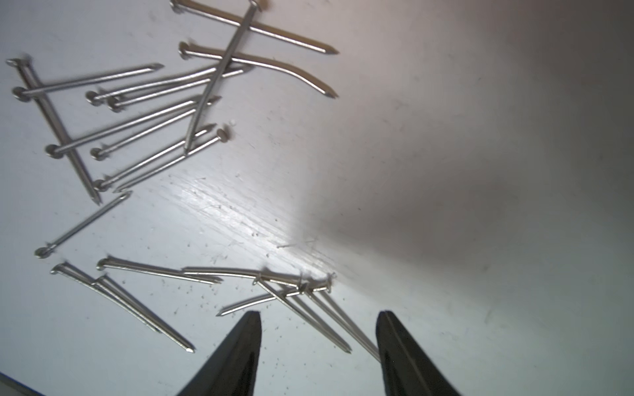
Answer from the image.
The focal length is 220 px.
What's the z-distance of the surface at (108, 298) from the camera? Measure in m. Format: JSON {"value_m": 0.144}
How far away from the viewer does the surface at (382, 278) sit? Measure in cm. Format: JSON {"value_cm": 12.7}
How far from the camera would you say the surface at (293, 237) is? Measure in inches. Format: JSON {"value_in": 4.9}
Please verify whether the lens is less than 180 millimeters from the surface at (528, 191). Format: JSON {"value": true}
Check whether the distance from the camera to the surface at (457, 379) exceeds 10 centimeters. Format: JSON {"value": true}
